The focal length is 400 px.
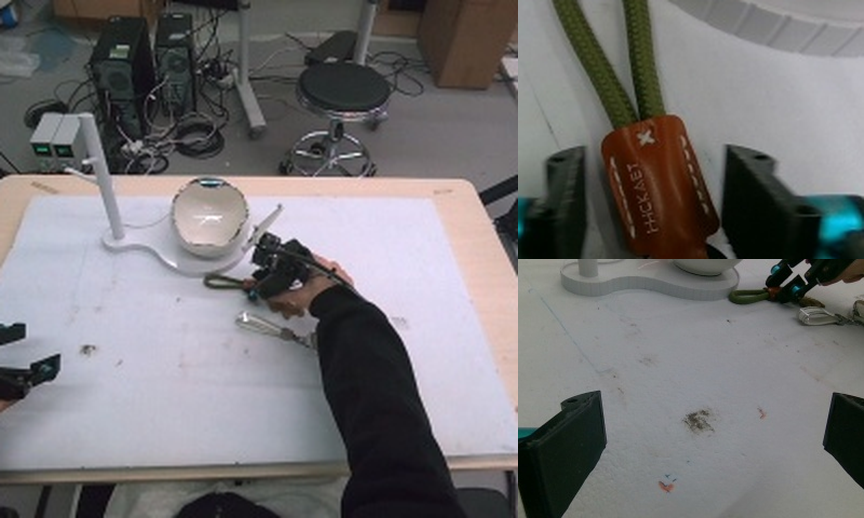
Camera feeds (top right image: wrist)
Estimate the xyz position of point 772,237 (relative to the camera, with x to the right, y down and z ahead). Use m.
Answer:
(0.014, 0.020, 0.076)

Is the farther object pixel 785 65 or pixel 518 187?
pixel 785 65

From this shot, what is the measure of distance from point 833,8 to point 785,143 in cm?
4.0

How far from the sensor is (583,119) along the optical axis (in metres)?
0.11

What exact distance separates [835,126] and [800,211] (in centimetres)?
6.2

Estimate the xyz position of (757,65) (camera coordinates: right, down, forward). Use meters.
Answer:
(0.019, -0.019, 0.130)

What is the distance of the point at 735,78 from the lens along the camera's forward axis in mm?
127

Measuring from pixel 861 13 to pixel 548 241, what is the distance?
10.7cm

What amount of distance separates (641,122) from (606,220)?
2.9 cm

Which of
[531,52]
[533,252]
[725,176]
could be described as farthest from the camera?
[531,52]

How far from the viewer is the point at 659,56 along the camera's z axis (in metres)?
0.12

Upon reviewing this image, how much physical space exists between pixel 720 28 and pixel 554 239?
8.9cm

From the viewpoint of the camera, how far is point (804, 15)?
0.12m

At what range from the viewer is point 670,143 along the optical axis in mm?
103

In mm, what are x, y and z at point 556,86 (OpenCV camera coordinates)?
(-40, -13, 114)

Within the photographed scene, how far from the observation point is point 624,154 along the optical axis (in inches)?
3.98

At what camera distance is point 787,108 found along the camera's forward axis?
0.419 ft

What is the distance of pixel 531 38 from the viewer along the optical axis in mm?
117

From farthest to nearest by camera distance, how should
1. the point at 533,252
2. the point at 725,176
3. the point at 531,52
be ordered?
1. the point at 531,52
2. the point at 725,176
3. the point at 533,252

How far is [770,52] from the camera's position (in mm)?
132

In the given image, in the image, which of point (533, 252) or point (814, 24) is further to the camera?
point (814, 24)

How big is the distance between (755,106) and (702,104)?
1.6cm

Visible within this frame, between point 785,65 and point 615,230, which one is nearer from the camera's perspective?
point 615,230
